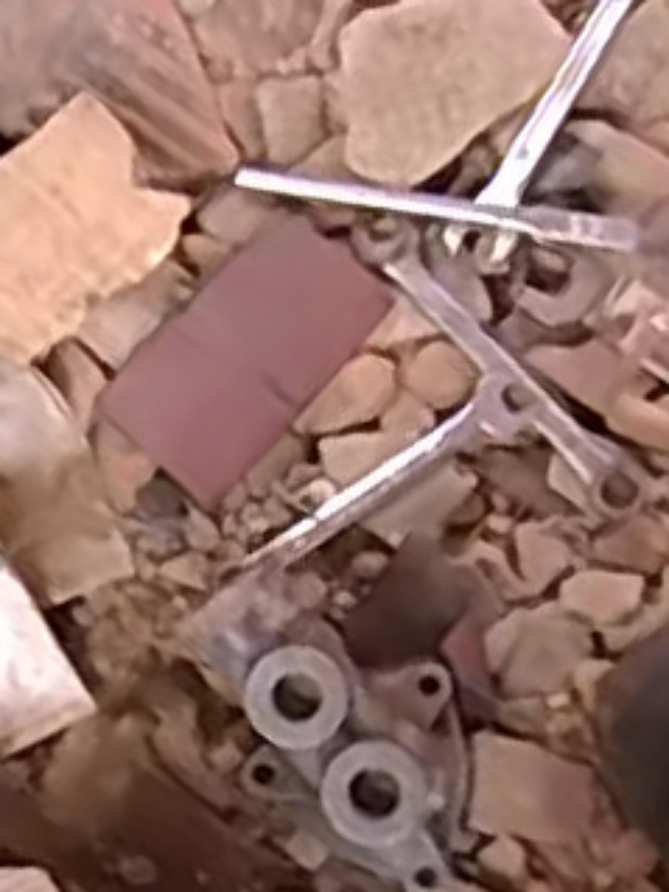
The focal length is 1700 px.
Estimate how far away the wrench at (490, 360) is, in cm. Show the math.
Edges: (374, 225), (633, 505)
Physical size across the view: about 13.5 cm
Size in pixels = sqrt((633 - 374)^2 + (505 - 225)^2) = 381 px
Distance = focal length * physical size / size in pixels = 1700 * 13.5 / 381 = 60.2 cm
